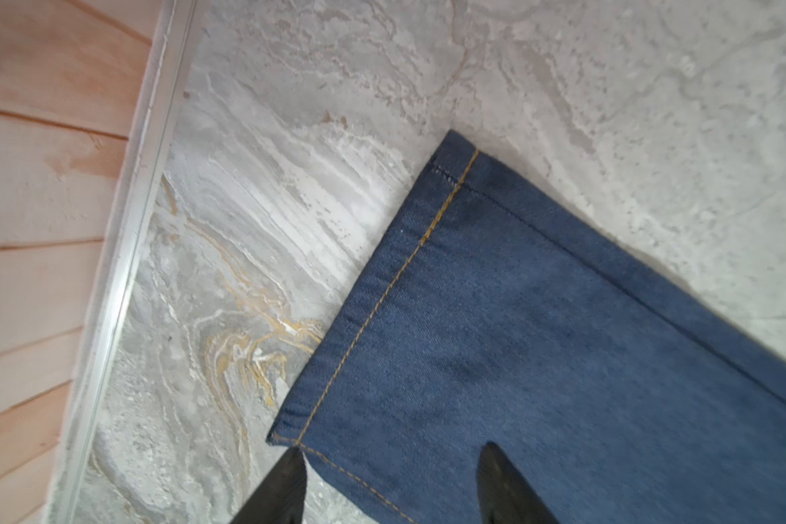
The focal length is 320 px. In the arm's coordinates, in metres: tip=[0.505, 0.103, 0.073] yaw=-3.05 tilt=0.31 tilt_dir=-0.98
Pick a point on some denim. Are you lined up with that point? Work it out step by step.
Denim: pixel (506, 332)
Going straight down, the gripper lands at: (410, 368)
Error right in the image ≈ 0.042 m
Error up in the image ≈ 0.018 m
Image right, in the arm's axes = (cos(yaw), sin(yaw)) = (cos(-3.05), sin(-3.05)) = (-0.996, -0.091)
Image up, in the arm's axes = (-sin(yaw), cos(yaw)) = (0.091, -0.996)
Move = error right × image right + error up × image up = 0.042 × (-0.996, -0.091) + 0.018 × (0.091, -0.996) = (-0.040, -0.022) m
New position = tip + move = (0.505, 0.103) + (-0.040, -0.022) = (0.465, 0.081) m
Length of the move = √((-0.040)² + (-0.022)²) = 0.046 m
Lined up (within 0.02 m)? 0.046 ≥ 0.02, so no
